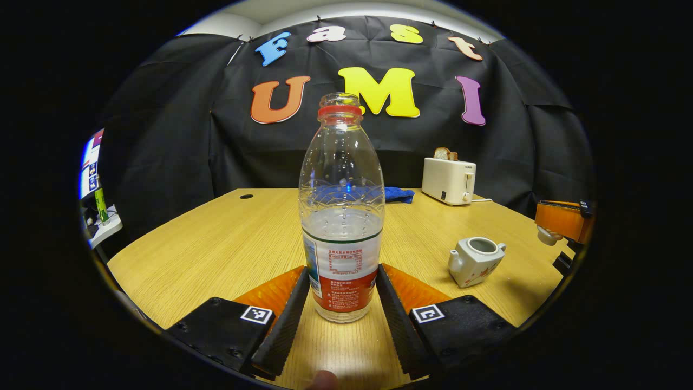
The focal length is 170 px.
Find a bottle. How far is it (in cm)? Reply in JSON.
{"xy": [340, 182], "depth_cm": 9.6}
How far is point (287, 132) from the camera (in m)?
0.624
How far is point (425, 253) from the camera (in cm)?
24.6
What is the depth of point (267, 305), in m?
0.078
